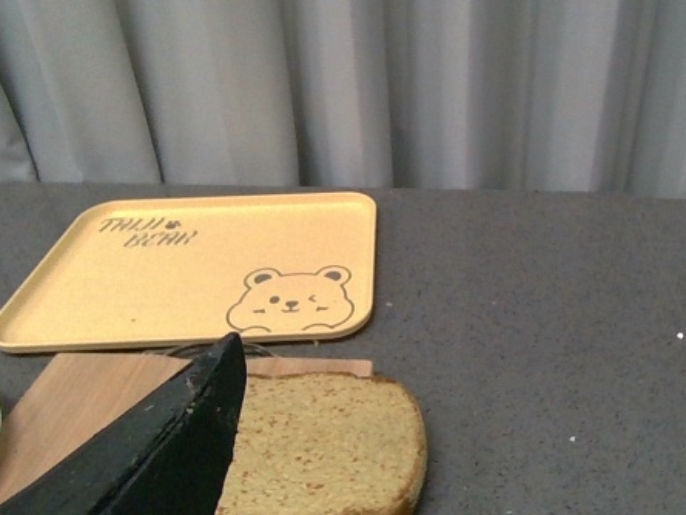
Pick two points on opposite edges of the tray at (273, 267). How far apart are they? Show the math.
Physical size: about 31.3 cm
Edge pixels: (27, 278), (374, 264)
Size in the image = sqrt((374 - 27)^2 + (278 - 264)^2) = 347 px
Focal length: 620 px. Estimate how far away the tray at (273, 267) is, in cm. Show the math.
Distance = focal length * physical size / size in the image = 620 * 31.3 / 347 = 55.9 cm
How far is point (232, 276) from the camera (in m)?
0.562
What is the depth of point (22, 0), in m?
0.592
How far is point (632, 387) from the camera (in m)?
0.447
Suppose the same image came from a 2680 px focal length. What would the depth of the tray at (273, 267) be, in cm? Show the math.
Distance = focal length * physical size / size in the image = 2680 * 31.3 / 347 = 241.7 cm
